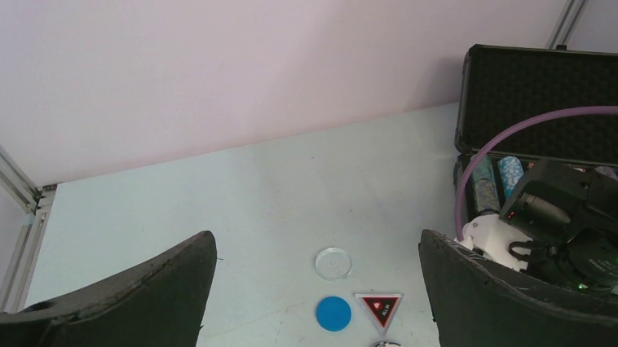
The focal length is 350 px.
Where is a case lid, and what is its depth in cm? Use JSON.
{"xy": [523, 83], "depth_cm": 64.4}
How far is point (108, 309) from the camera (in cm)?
7.4
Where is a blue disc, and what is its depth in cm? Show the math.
Location: (334, 314)
Opposite edges: (315, 314), (350, 314)
Apparent size = 350 − 315 = 35 px
Actual size ≈ 5.0 cm
Depth = focal length × actual size ÷ apparent size = 350 × 5.0 ÷ 35 = 50.0 cm
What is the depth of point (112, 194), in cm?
66.3
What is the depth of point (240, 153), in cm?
73.4
